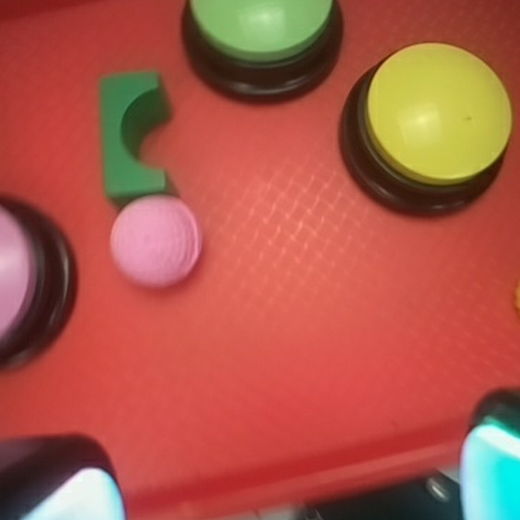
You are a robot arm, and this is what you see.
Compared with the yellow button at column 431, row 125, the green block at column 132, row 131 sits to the left in the photo.
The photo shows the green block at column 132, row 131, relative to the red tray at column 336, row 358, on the left.
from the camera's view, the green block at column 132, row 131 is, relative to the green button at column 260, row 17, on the left.
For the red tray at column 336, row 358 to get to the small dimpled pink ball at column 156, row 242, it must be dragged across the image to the left.
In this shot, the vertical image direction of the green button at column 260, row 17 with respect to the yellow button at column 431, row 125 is up.
